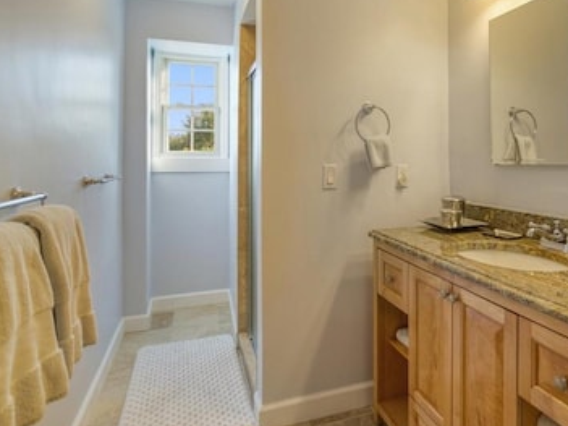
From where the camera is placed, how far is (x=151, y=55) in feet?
9.51

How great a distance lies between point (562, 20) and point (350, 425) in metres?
1.98

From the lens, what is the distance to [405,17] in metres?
1.75

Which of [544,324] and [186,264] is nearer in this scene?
[544,324]

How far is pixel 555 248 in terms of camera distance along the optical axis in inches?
49.9

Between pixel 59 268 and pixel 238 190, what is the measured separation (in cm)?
151

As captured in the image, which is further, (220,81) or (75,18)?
(220,81)

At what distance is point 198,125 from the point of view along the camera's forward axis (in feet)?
10.5

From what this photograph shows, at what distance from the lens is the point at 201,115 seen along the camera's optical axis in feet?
10.5

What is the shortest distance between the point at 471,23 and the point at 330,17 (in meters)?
0.73

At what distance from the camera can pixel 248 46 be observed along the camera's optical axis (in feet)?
7.25

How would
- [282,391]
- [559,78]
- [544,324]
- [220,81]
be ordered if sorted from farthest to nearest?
[220,81] → [282,391] → [559,78] → [544,324]

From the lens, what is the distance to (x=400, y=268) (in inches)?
59.1

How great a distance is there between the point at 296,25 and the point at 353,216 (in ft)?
3.17

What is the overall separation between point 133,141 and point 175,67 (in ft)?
2.66

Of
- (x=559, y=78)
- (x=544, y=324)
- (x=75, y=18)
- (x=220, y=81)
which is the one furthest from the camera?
(x=220, y=81)

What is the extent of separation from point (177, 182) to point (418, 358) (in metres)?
2.38

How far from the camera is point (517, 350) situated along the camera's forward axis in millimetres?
946

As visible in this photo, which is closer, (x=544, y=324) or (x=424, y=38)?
(x=544, y=324)

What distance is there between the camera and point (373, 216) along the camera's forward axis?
1834 mm

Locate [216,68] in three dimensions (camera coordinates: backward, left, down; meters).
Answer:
(-3.15, 0.58, -1.30)

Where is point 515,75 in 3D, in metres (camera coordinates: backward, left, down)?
(-1.46, -1.05, -0.62)

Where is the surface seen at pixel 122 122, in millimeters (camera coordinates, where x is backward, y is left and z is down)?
(-2677, 1140, -678)
